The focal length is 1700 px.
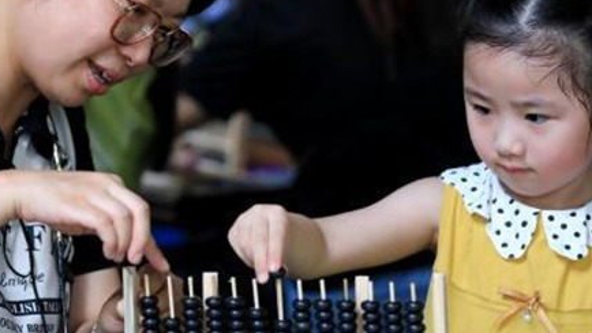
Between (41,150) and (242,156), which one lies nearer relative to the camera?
(41,150)

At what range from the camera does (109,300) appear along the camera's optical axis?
229 cm

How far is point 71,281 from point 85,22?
468 millimetres

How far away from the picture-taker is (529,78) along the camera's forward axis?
2304 millimetres

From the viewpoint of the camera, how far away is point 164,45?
2.27m

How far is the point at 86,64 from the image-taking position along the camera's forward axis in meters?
2.23

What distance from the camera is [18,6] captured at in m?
2.28

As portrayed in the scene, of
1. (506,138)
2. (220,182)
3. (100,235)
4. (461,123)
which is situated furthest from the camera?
(220,182)

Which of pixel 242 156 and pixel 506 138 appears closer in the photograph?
pixel 506 138

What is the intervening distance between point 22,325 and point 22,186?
0.44m

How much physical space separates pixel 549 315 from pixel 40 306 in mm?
706

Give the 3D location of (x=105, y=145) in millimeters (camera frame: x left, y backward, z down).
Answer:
(398, -3537, -44)

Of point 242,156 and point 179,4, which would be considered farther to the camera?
point 242,156

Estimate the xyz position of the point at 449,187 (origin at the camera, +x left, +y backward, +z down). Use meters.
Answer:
(-0.22, -2.47, 0.03)

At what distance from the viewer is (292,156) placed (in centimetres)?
448

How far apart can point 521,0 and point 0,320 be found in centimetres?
84

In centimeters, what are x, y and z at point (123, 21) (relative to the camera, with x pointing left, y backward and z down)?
(22, -220, -19)

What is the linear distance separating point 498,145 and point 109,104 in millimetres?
1433

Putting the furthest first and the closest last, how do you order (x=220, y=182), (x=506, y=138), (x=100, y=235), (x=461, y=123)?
(x=220, y=182)
(x=461, y=123)
(x=506, y=138)
(x=100, y=235)

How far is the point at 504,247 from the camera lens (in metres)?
2.40

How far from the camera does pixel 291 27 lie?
4089 millimetres

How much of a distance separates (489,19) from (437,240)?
0.34m

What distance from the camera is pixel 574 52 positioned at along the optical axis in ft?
7.70
